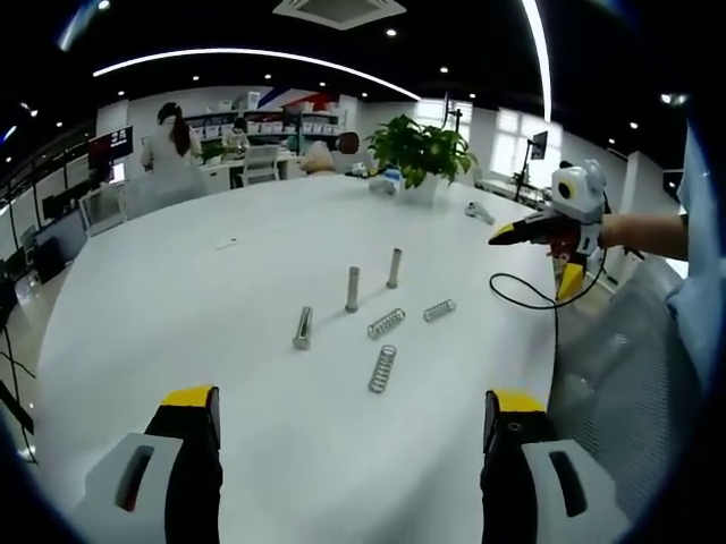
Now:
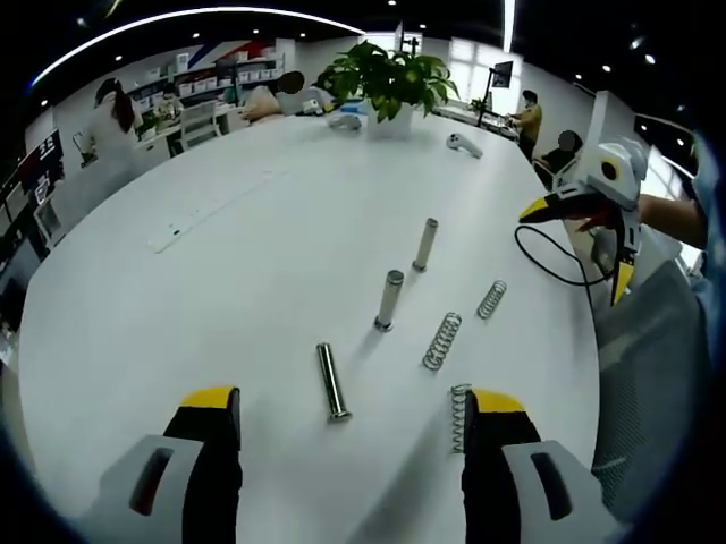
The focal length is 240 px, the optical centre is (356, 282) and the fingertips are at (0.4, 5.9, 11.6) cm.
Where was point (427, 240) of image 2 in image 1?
[395, 264]
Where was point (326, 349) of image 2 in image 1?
[308, 310]
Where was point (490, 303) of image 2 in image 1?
[436, 311]
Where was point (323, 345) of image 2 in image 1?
[307, 307]
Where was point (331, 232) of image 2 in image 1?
[340, 260]
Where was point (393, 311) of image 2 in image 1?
[355, 296]
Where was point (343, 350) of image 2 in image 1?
[318, 316]
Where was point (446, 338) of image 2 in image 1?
[388, 324]
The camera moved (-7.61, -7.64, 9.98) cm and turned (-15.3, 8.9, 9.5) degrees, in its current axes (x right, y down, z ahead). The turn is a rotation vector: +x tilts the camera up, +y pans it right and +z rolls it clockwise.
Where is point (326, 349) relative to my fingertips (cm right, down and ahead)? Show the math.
Match in image 1: (308, 310)
Lens distortion: small
Corrected for the turn = (308, 310) rotated by (15.3, -8.9, -9.5) degrees = (268, 257)
Parallax in y = 257 - 349 = -92 px
Pixels from centre = 257 - 282 = -25 px
Depth = (focal length · move down - pixels from centre · move ahead) / parallax = (240 · (-7.64) - (-25) · 9.98) / (-92) = (-1833.6 - (-249.5)) / (-92) = -1584.1 / (-92) = 17.2 cm
Right of the camera ≈ -2.3 cm
Down from the camera ≈ 5.0 cm
Offset = (right, down, depth) - fingertips = (-2.3, 5.0, 17.2) - (0.4, 5.9, 11.6) = (-2.7, -0.9, 5.6) cm
Between the fingers? no
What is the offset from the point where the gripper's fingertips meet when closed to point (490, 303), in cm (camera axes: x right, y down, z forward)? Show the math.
Match in image 1: (436, 311)
Lens distortion: too large to triangulate
Estimated depth ≈ 20.7 cm
Right of the camera ≈ 13.1 cm
Down from the camera ≈ 2.1 cm
Offset = (right, down, depth) - fingertips = (13.1, 2.1, 20.7) - (0.4, 5.9, 11.6) = (12.7, -3.8, 9.1) cm
Between the fingers? no
